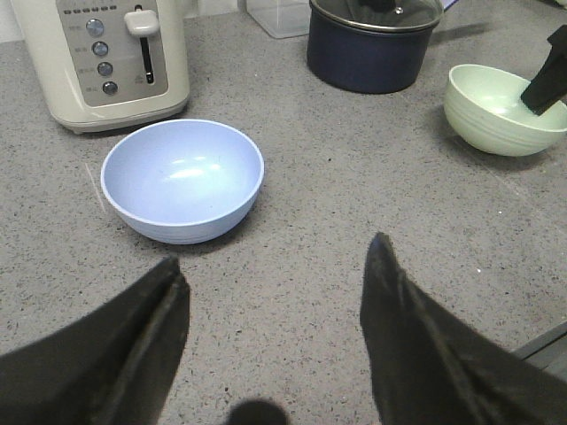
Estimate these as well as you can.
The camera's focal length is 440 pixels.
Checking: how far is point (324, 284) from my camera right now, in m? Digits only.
0.360
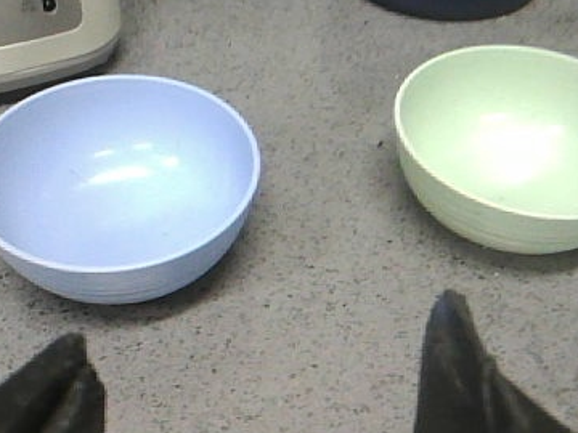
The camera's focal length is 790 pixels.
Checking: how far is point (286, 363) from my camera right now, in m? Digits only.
0.357
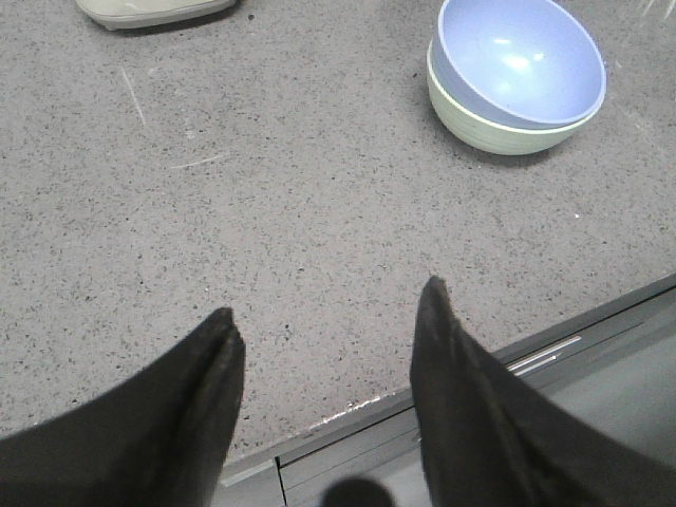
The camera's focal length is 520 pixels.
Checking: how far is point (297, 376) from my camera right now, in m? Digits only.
0.317
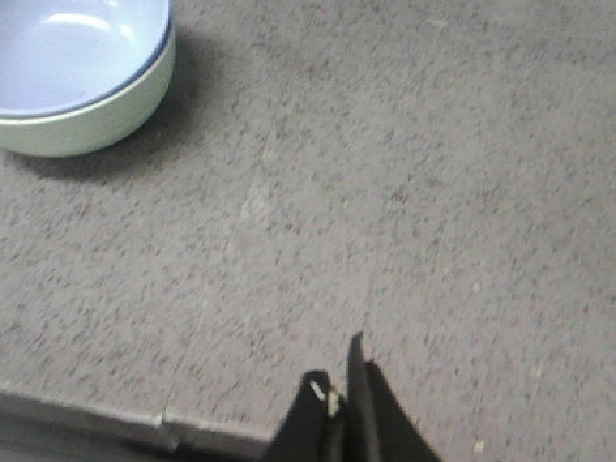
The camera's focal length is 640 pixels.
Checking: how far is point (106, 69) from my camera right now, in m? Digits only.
0.409
